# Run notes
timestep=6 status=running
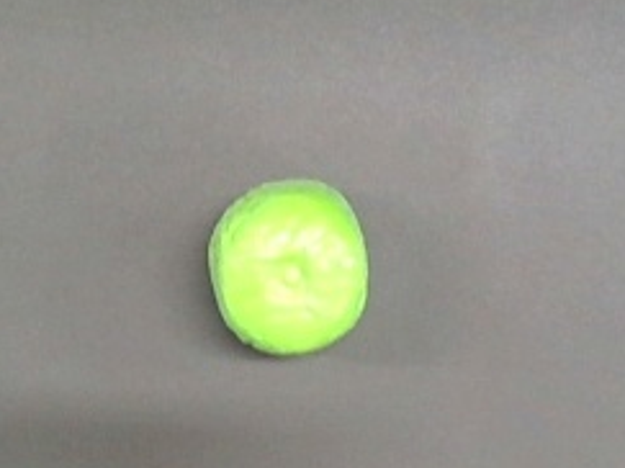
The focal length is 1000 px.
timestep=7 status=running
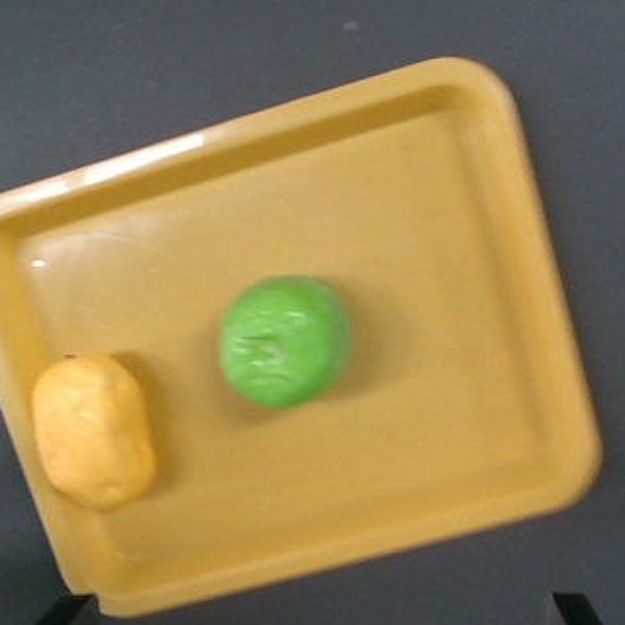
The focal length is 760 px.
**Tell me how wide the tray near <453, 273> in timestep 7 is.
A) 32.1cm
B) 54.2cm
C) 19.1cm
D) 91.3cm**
A

